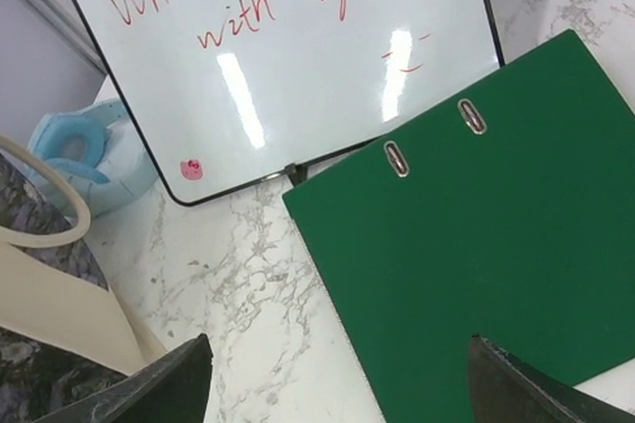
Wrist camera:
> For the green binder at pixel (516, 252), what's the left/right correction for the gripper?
right: 0.153 meters
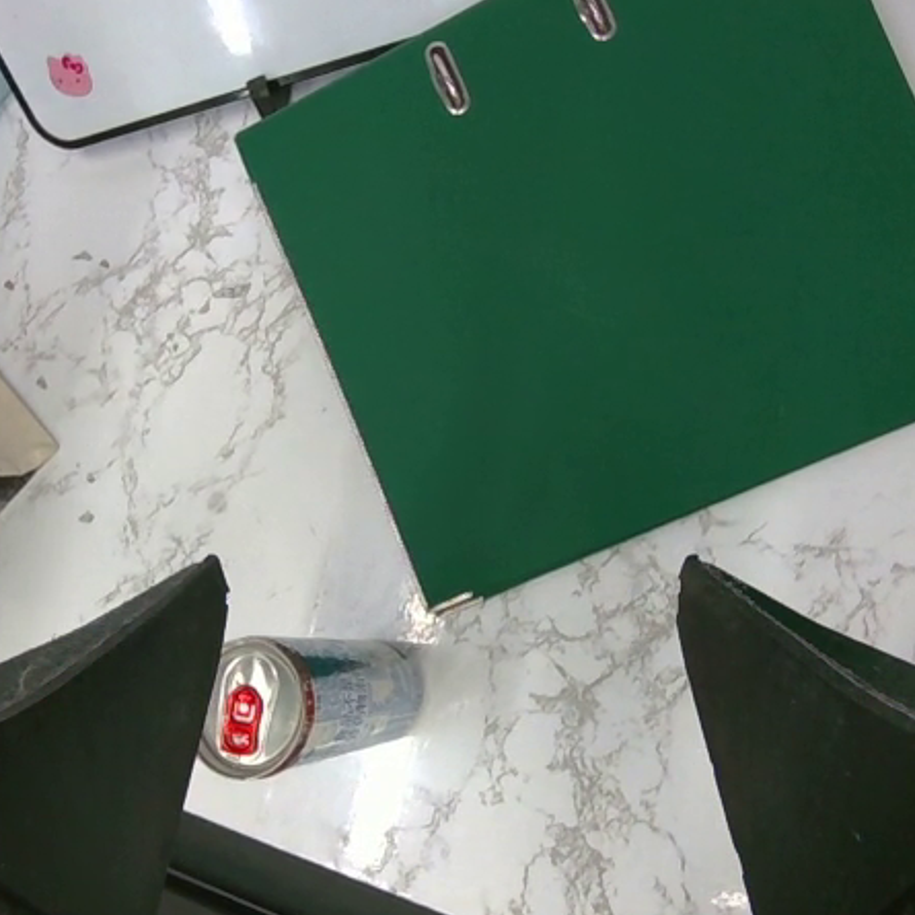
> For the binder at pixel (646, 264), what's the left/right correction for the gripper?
right: 0.096 meters
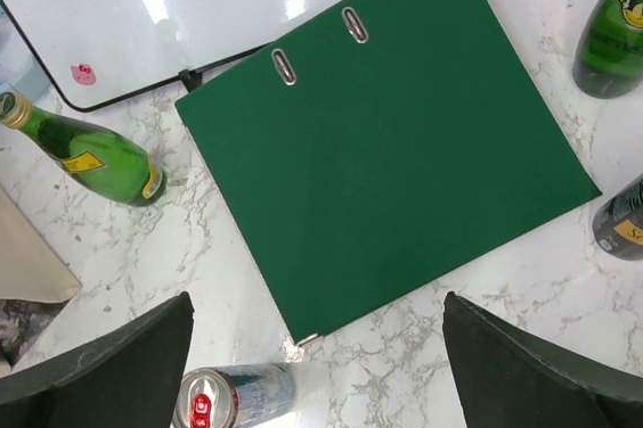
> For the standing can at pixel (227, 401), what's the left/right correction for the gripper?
left: 0.064 meters
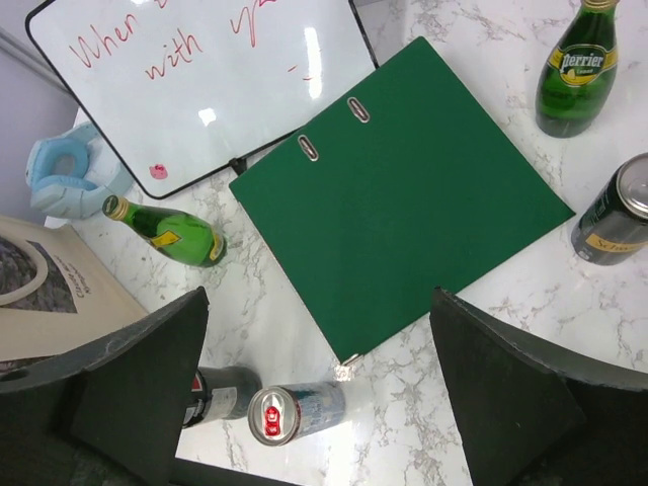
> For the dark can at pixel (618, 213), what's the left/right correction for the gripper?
right: 0.231 meters
